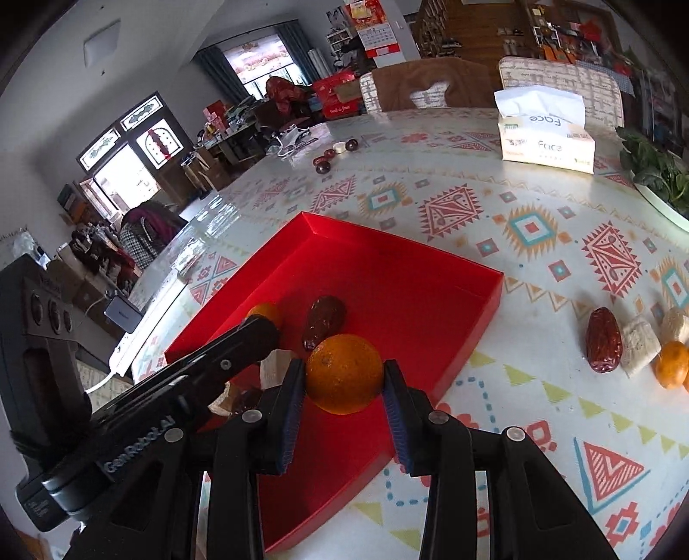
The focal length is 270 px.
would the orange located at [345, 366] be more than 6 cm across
no

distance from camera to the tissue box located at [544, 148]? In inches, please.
8.6 in

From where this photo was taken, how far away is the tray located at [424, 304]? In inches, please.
7.8 in

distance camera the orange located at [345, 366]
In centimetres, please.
10.2 cm

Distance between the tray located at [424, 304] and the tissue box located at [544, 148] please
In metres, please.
0.273 m

